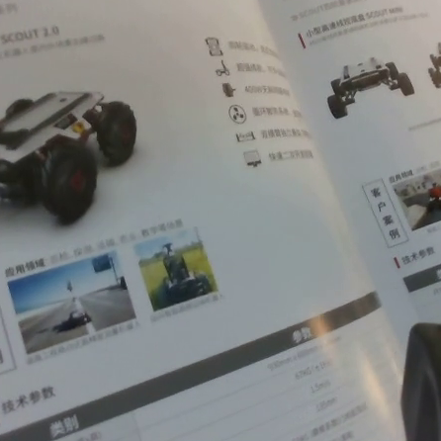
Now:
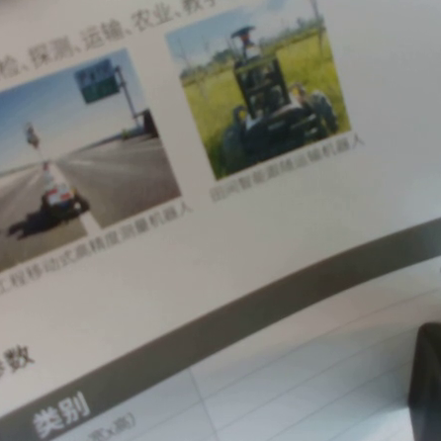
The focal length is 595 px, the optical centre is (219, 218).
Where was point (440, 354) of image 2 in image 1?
on the gripper
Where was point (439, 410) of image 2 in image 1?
on the gripper
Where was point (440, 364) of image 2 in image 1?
on the gripper
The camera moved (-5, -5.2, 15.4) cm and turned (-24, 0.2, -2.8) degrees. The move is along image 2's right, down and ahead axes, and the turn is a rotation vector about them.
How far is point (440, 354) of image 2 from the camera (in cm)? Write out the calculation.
Same point in image 1: it moves with the camera, so can't triangulate
Depth ≈ 9.8 cm
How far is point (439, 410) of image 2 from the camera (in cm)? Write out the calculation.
Same point in image 1: it moves with the camera, so can't triangulate
Depth ≈ 9.3 cm
